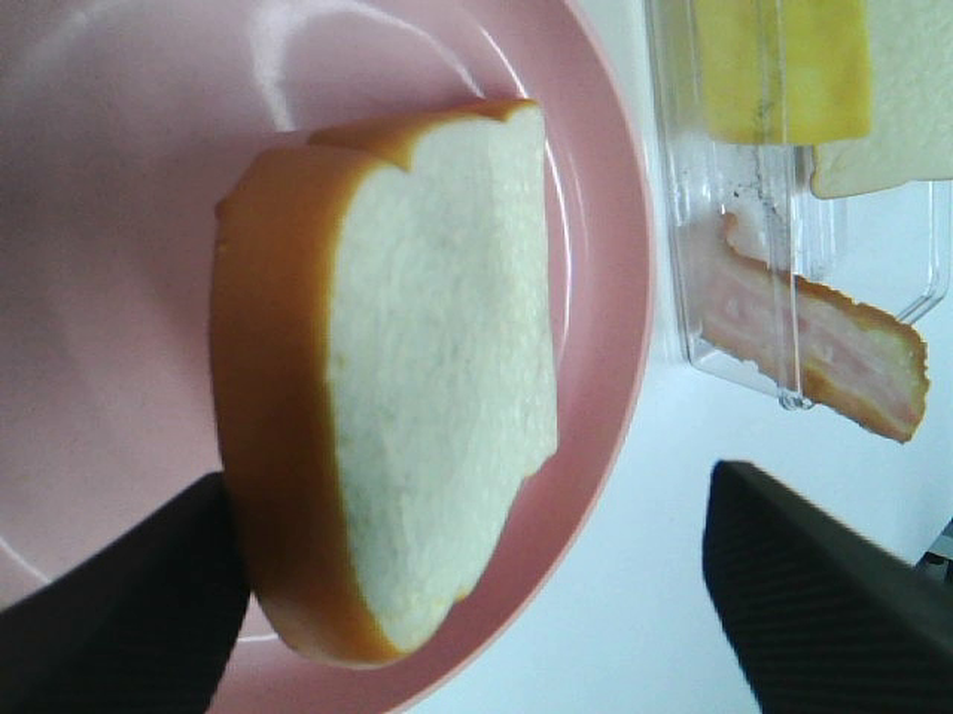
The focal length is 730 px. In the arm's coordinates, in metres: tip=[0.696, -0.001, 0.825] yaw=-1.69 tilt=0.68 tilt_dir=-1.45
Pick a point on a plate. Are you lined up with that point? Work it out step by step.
Plate: pixel (140, 104)
Where the gripper would land if it went straight down: (253, 388)
Gap right in the picture ≈ -0.022 m
Gap up in the picture ≈ 0.068 m
Picture right, in the arm's axes = (cos(yaw), sin(yaw)) = (cos(-1.69), sin(-1.69)) = (-0.119, -0.993)
Picture up, in the arm's axes = (-sin(yaw), cos(yaw)) = (0.993, -0.119)
Move = gap right × picture right + gap up × picture up = -0.022 × (-0.119, -0.993) + 0.068 × (0.993, -0.119) = (0.070, 0.014) m
New position = tip + move = (0.696, -0.001) + (0.070, 0.014) = (0.766, 0.013) m
Length of the move = √(0.070² + 0.014²) = 0.071 m
Lined up (within 0.02 m)? 0.071 ≥ 0.02, so no
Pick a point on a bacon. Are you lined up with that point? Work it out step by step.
Bacon: pixel (861, 360)
Where the gripper would land if it went straight down: (253, 388)
Gap right in the picture ≈ 0.174 m
Gap up in the picture ≈ -0.003 m
Picture right, in the arm's axes = (cos(yaw), sin(yaw)) = (cos(-1.69), sin(-1.69)) = (-0.119, -0.993)
Picture up, in the arm's axes = (-sin(yaw), cos(yaw)) = (0.993, -0.119)
Move = gap right × picture right + gap up × picture up = 0.174 × (-0.119, -0.993) + (-0.003) × (0.993, -0.119) = (-0.024, -0.172) m
New position = tip + move = (0.696, -0.001) + (-0.024, -0.172) = (0.672, -0.173) m
Length of the move = √((-0.024)² + (-0.172)²) = 0.174 m
Lined up (within 0.02 m)? 0.174 ≥ 0.02, so no
